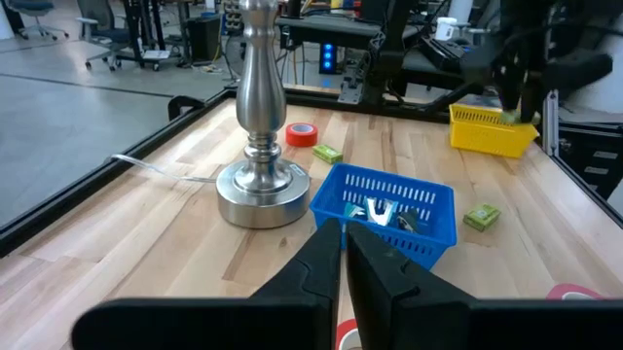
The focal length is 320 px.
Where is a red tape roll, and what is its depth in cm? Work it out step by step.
Position in the image: (302, 131)
Edges: (286, 134), (316, 134)
Span in pixels = 316 - 286 = 30 px
True span ~ 5.7 cm
Distance = focal length * true span / span in pixels = 320 * 5.7 / 30 = 60.8 cm
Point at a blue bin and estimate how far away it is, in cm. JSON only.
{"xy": [353, 183], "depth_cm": 43.0}
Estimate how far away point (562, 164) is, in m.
0.597
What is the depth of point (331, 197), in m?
0.408
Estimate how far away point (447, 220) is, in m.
0.354
